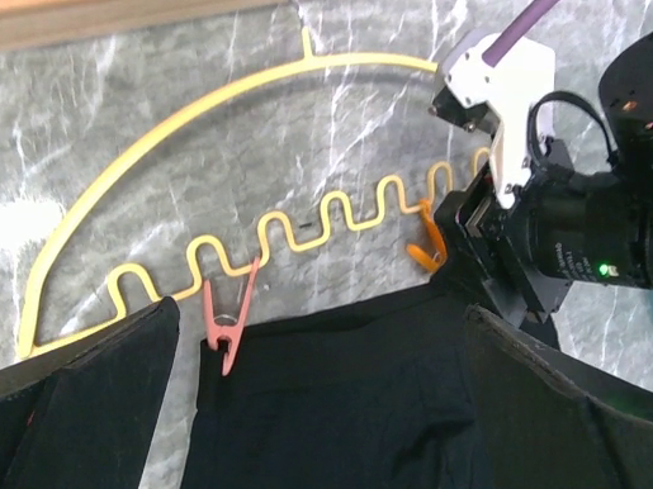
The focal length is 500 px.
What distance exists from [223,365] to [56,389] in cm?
22.8

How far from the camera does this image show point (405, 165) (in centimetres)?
39.0

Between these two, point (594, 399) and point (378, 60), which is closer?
point (594, 399)

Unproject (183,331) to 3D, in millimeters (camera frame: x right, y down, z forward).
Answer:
(-91, 55, 316)

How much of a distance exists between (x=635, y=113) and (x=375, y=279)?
0.234 meters

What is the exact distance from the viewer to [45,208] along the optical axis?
286 mm

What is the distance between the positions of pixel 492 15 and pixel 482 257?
0.895ft

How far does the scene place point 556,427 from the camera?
0.084 metres

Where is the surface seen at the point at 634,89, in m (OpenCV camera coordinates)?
(0.107, -0.054, 0.169)

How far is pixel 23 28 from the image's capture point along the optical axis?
0.260m

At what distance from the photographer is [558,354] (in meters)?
0.103

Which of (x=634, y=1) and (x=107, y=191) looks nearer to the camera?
(x=107, y=191)

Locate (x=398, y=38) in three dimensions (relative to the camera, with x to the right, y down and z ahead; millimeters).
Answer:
(57, -161, 390)

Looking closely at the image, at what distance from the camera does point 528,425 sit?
0.317ft

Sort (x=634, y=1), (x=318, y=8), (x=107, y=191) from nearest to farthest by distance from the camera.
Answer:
(x=107, y=191)
(x=318, y=8)
(x=634, y=1)

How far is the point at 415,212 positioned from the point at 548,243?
15.0 centimetres

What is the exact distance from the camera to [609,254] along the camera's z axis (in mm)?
228

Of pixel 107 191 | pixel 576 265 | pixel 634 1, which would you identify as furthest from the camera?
pixel 634 1

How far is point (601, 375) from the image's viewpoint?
9.1 cm

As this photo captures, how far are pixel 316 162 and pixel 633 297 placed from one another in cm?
37.8

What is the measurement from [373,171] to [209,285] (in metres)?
0.149

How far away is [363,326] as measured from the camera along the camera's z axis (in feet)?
1.179

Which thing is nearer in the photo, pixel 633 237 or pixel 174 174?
pixel 633 237
